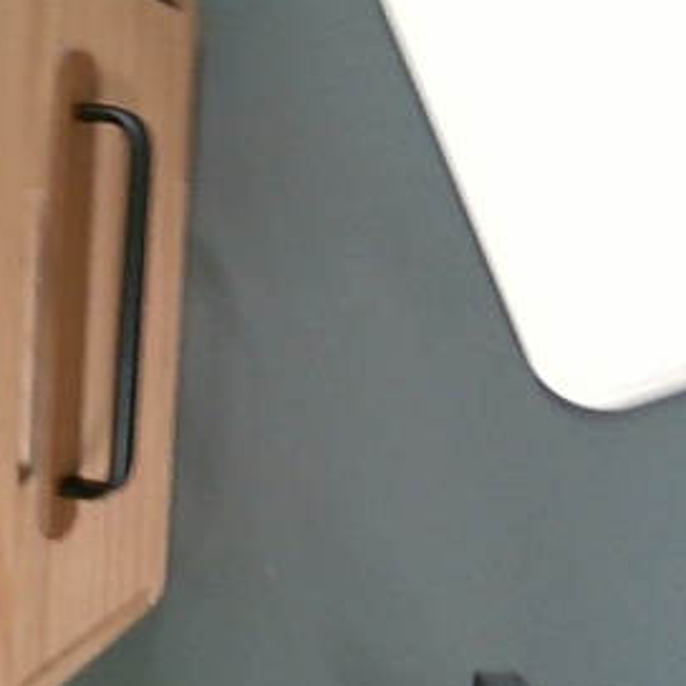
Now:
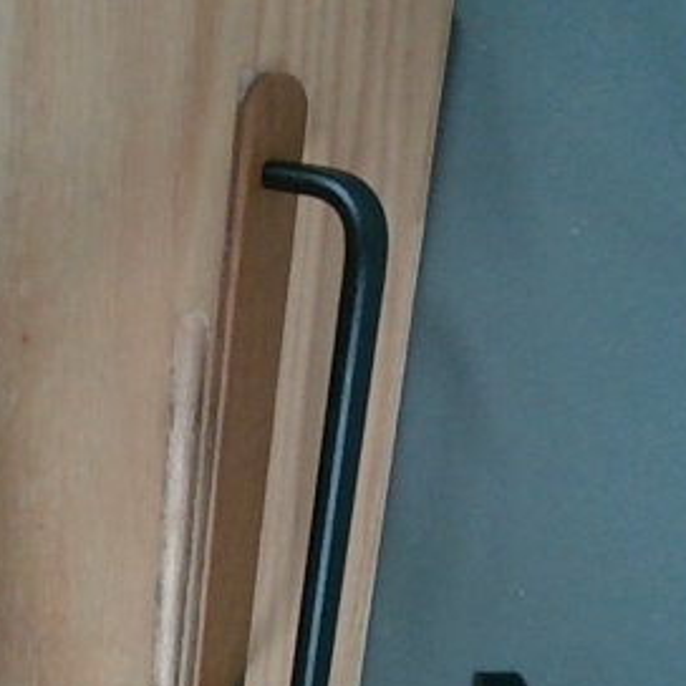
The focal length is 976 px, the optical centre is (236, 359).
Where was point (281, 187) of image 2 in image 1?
[86, 119]
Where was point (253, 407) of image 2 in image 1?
[76, 262]
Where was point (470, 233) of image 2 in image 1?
[220, 188]
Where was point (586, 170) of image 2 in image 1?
[289, 138]
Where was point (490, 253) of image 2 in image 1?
[234, 200]
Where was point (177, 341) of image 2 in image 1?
[28, 201]
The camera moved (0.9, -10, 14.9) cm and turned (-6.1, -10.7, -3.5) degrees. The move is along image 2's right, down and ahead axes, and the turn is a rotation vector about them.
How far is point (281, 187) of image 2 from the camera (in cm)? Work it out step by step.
Match in image 1: (86, 119)
Lens distortion: small
Without the rotation = (86, 119) rotated by (6.1, 10.7, 3.5) degrees = (286, 5)
Shift in y = 5 - 187 = -182 px
Pixels from centre = 5 - 359 = -354 px
Depth = (focal length * move down - pixels from centre * move ahead) / shift = (976 * (-10) - (-354) * 14.9) / (-182) = (-9760 - (-5274.6)) / (-182) = -4485.4 / (-182) = 24.6 cm
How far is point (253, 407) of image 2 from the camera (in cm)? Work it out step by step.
Match in image 1: (76, 262)
Lens distortion: small
Without the rotation = (76, 262) rotated by (6.1, 10.7, 3.5) degrees = (268, 153)
Shift in y = 153 - 407 = -254 px
Pixels from centre = 153 - 359 = -206 px
Depth = (focal length * move down - pixels from centre * move ahead) / shift = (976 * (-10) - (-206) * 14.9) / (-254) = (-9760 - (-3069.4)) / (-254) = -6690.6 / (-254) = 26.3 cm
